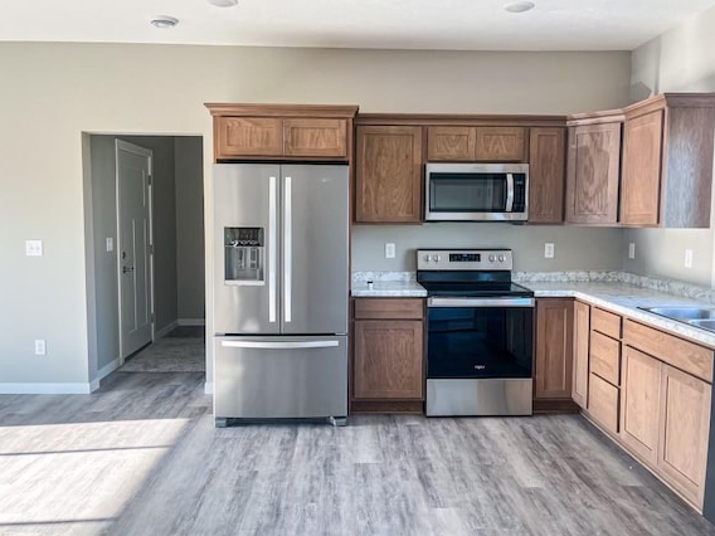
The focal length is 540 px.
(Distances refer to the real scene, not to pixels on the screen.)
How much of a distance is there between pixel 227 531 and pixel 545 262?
307cm

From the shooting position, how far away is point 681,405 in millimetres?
2615

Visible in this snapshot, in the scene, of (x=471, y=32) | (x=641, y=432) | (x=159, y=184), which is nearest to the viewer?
(x=641, y=432)

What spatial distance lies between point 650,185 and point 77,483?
369cm

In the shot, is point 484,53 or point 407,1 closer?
point 407,1

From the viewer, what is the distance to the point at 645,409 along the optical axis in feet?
9.67

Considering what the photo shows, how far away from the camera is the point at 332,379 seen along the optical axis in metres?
3.67

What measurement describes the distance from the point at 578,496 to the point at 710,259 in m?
1.66

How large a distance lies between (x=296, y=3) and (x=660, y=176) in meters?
2.41

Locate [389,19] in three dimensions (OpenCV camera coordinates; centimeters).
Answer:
(21, -161, 351)

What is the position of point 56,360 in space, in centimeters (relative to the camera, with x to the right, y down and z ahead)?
(-236, 72, 426)

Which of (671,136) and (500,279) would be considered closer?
(671,136)

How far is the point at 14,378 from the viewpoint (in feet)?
14.0

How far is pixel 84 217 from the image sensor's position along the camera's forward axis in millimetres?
4180

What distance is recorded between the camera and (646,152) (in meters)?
3.38

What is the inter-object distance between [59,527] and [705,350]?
3.00m

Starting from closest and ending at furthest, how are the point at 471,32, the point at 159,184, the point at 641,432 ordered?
the point at 641,432
the point at 471,32
the point at 159,184

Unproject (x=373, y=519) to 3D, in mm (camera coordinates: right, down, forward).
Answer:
(73, 1174, 2567)

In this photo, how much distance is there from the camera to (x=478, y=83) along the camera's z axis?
13.8ft

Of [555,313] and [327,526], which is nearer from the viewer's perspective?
[327,526]

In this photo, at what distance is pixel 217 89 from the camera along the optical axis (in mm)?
4124

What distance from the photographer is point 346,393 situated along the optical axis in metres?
3.69

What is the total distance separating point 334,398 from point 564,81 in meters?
2.97
